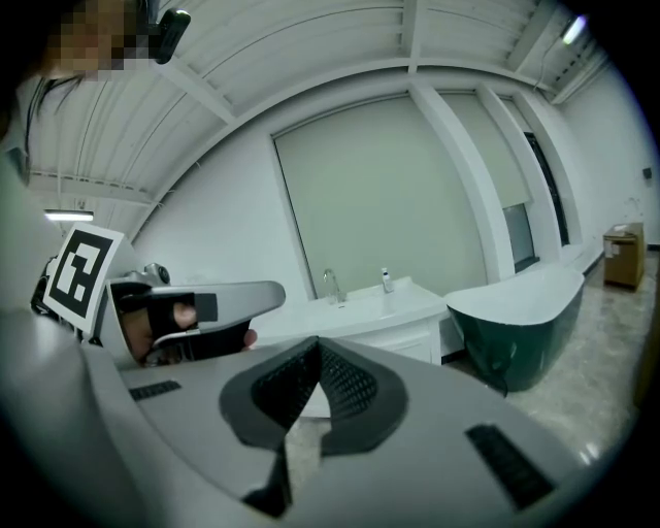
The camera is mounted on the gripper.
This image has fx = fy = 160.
### Can you tell how far the spot at pixel (416, 244) is from the camera? Report lengths in mm.
1096 mm

### Guess how far the spot at pixel (440, 139) is from the lens. Report lengths in mm.
978 mm

### How far is it from the spot at pixel (437, 225) over to the spot at pixel (342, 123)? Report lengths in mm.
1234 mm

